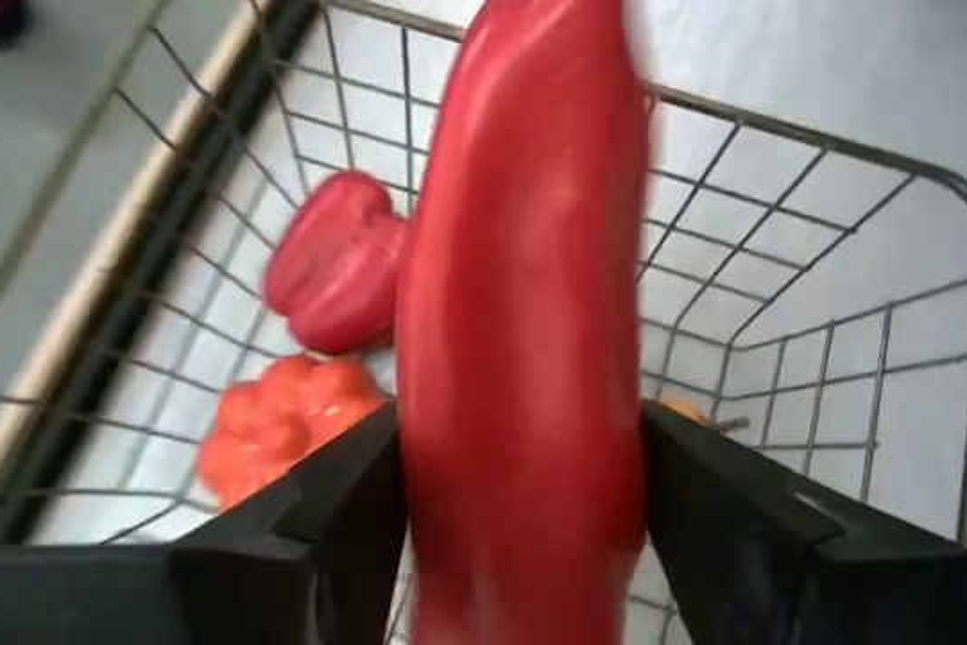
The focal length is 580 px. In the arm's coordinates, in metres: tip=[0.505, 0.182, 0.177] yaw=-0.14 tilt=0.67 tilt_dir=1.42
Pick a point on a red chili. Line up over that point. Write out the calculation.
Red chili: at (516, 337)
Where the gripper would land: (521, 429)
Gap right in the picture ≈ -0.002 m
Gap up in the picture ≈ 0.009 m
Picture right, in the arm's axes = (cos(yaw), sin(yaw)) = (cos(-0.14), sin(-0.14)) = (0.990, -0.140)
Picture up, in the arm's axes = (-sin(yaw), cos(yaw)) = (0.140, 0.990)
Move = gap right × picture right + gap up × picture up = -0.002 × (0.990, -0.140) + 0.009 × (0.140, 0.990) = (-0.001, 0.009) m
Goal = tip + move = (0.505, 0.182) + (-0.001, 0.009) = (0.504, 0.191) m
Distance to move = √((-0.001)² + 0.009²) = 0.009 m
Lined up before moving (within 0.02 m)? 0.009 < 0.02, so yes
